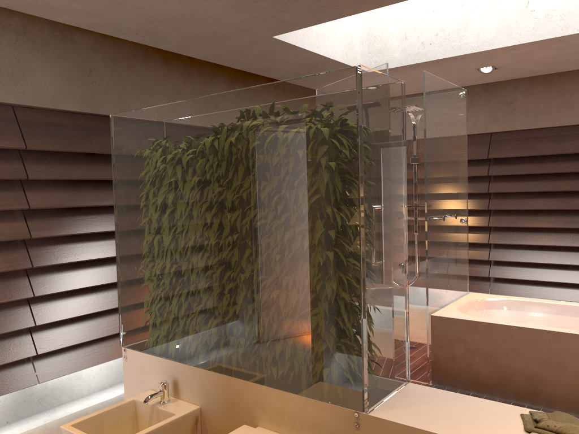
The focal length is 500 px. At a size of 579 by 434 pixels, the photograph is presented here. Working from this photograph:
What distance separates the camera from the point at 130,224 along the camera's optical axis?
8.21 ft

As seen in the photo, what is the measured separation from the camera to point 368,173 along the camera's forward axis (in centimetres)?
173

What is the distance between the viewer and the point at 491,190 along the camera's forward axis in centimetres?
555

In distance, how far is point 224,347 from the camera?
2147 millimetres

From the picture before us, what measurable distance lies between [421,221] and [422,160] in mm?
545

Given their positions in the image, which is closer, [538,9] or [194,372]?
[194,372]

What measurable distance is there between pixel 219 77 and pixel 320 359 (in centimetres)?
340

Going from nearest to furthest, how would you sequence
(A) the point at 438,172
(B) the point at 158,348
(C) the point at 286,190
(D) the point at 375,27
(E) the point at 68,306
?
(C) the point at 286,190 → (B) the point at 158,348 → (E) the point at 68,306 → (A) the point at 438,172 → (D) the point at 375,27

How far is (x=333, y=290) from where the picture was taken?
5.90 feet

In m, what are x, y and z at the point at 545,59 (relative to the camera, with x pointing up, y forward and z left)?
(1.39, 4.41, -2.25)

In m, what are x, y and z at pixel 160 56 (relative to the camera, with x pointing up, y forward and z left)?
(1.31, 4.09, 1.05)

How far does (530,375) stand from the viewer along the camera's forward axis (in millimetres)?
3154

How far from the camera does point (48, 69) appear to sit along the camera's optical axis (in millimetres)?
3359

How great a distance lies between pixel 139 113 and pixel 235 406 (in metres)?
1.42

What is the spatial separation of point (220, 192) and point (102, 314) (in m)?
2.08

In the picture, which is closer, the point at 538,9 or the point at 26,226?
the point at 26,226

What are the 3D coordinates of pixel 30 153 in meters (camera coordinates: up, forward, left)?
(0.41, 3.28, 1.69)

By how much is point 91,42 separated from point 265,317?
2665 millimetres

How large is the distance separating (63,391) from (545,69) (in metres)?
4.99

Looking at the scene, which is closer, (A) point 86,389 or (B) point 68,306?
(B) point 68,306

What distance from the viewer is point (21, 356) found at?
3161mm

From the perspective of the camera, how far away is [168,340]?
2371 mm

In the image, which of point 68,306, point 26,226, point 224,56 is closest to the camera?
point 26,226
